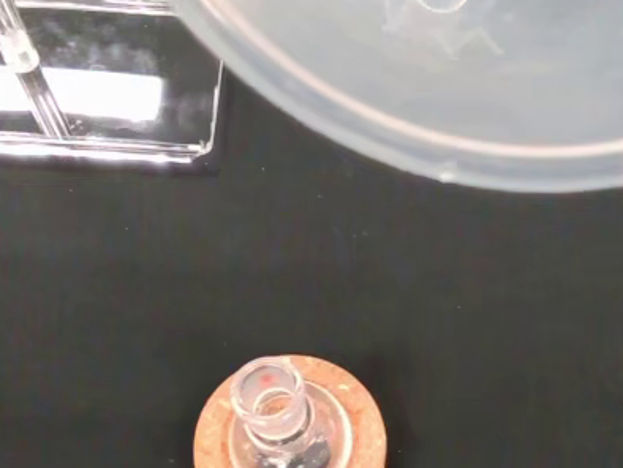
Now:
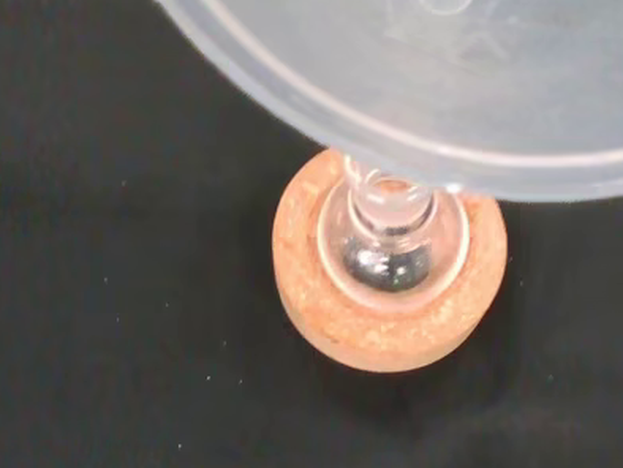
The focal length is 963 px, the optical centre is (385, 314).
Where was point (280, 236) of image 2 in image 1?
[200, 444]
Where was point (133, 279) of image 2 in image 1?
out of view
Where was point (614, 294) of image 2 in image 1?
out of view
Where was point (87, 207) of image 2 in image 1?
[50, 425]
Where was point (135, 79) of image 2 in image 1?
[93, 317]
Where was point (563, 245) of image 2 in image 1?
[444, 437]
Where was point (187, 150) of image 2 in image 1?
[133, 373]
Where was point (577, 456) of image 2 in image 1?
out of view
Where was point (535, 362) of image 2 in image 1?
out of view
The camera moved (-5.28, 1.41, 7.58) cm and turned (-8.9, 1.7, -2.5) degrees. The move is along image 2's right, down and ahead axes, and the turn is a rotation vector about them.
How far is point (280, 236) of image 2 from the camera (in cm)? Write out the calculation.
Same point in image 1: (200, 444)
Lens distortion: small
Corrected for the turn = (200, 444) rotated by (8.9, -1.7, 2.5) degrees = (170, 285)
Disparity in x = 170 - 280 = -110 px
Pixels from centre = 170 - 385 = -215 px
Depth = (focal length * move right - pixels from centre * move ahead) / disparity = (963 * (-5.28) - (-215) * 7.58) / (-110) = (-5084.64 - (-1629.7)) / (-110) = -3454.94 / (-110) = 31.4 cm
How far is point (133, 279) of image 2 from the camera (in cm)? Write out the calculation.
Same point in image 1: out of view, so can't triangulate
Estimated depth ≈ 33.7 cm
